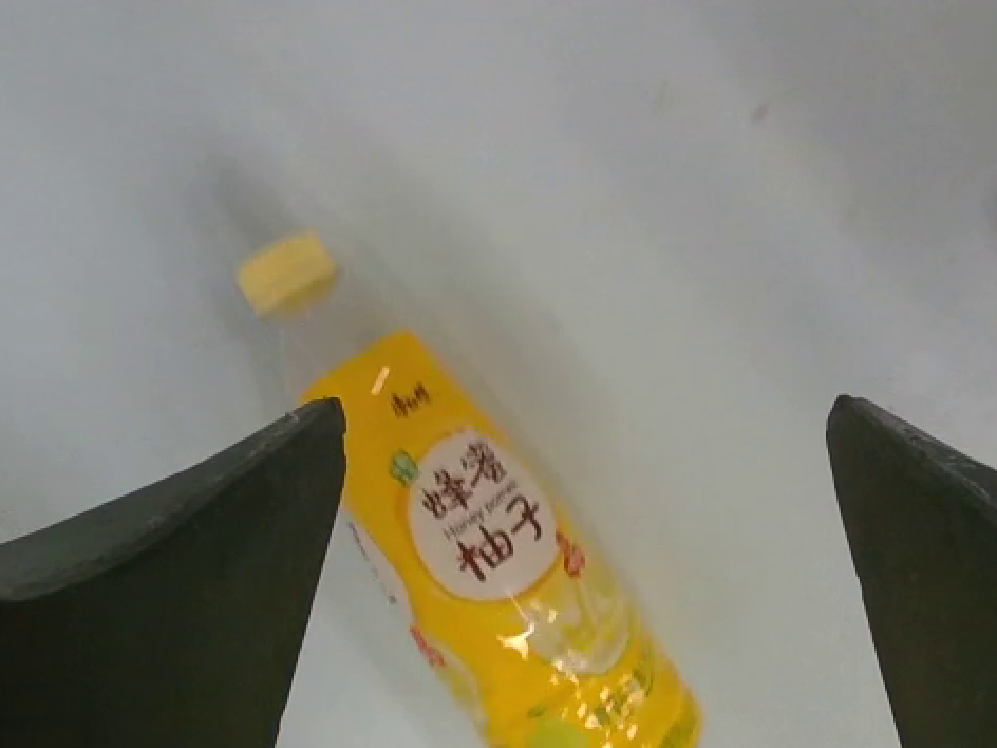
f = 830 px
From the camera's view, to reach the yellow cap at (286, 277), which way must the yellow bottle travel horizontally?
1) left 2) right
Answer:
1
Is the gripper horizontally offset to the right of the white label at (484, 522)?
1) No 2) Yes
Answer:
2
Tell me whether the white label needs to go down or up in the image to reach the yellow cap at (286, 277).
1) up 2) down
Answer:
1
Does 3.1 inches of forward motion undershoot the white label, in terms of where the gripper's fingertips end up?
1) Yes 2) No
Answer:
2
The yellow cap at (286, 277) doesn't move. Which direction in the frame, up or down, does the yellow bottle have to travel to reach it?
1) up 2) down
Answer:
1
